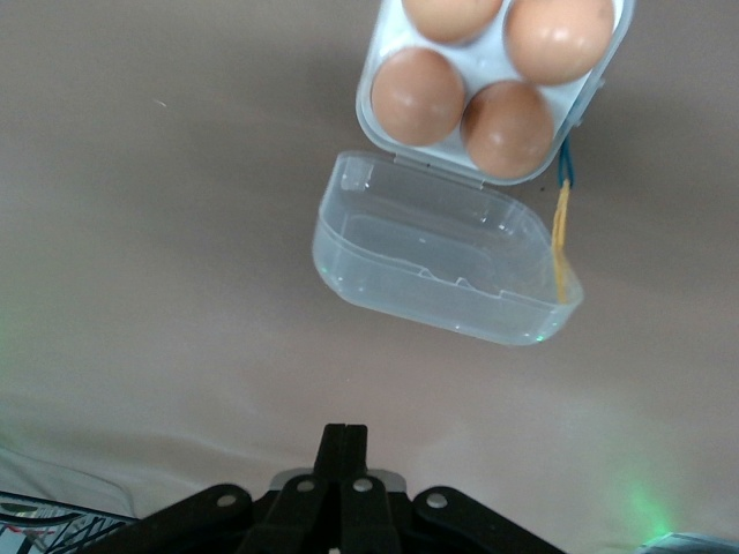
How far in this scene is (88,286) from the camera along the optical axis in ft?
1.125

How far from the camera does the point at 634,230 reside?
28.3 cm

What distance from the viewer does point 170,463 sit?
20.29 inches

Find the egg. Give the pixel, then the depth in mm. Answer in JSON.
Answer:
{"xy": [416, 97], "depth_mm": 198}

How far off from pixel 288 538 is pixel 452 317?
115 millimetres

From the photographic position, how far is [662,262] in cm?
29.7

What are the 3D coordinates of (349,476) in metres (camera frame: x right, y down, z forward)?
(-0.007, 0.054, 0.125)

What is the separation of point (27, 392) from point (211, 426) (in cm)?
18.3

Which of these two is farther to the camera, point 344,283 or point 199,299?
point 199,299

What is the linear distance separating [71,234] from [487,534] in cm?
33.2

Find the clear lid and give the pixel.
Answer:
(445, 262)

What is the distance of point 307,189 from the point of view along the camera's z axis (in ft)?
0.914

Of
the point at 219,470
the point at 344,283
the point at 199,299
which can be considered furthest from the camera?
the point at 219,470

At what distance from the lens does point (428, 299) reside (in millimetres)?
181

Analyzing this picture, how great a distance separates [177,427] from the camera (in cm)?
46.5

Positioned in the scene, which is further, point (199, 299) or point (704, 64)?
point (199, 299)

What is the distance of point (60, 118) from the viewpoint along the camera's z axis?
25.8 cm

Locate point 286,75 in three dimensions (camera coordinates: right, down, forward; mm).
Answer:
(-46, -110, 236)

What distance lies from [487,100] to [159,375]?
365mm
